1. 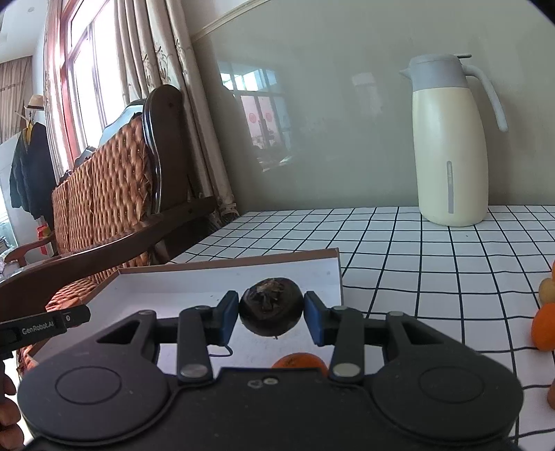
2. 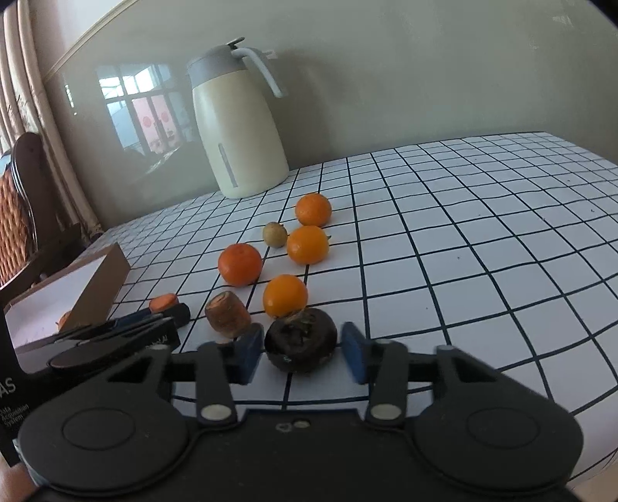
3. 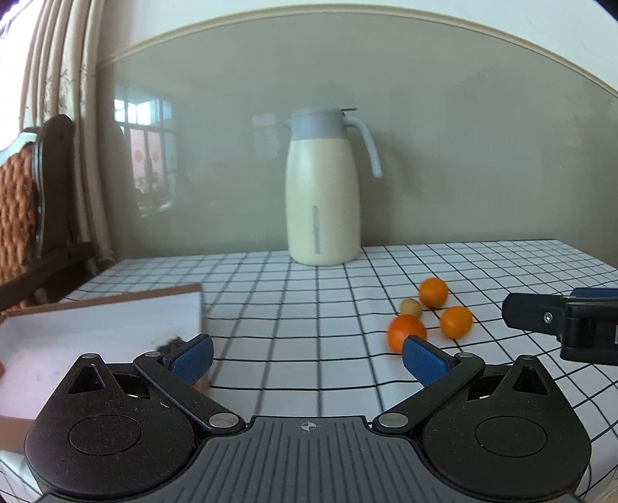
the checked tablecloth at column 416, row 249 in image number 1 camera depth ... 31.3cm
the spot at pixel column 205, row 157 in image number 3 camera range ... 57.5cm
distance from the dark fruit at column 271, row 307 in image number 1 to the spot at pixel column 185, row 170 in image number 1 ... 61.7cm
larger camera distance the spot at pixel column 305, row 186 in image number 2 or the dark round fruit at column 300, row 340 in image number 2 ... The spot at pixel column 305, row 186 in image number 2
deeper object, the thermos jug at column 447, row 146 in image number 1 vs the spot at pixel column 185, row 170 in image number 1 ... The spot at pixel column 185, row 170 in image number 1
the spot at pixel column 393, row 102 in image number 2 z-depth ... 48.3cm
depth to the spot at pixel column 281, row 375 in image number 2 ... 16.2cm
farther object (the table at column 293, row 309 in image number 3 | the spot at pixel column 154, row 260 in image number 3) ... The spot at pixel column 154, row 260 in image number 3
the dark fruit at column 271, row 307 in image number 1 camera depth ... 11.7cm
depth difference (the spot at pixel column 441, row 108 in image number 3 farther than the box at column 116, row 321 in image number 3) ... 22.7cm
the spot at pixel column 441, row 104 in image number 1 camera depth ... 28.2cm
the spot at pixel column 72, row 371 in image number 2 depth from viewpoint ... 9.6cm
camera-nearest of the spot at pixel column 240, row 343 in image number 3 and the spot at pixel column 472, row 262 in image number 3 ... The spot at pixel column 240, row 343 in image number 3
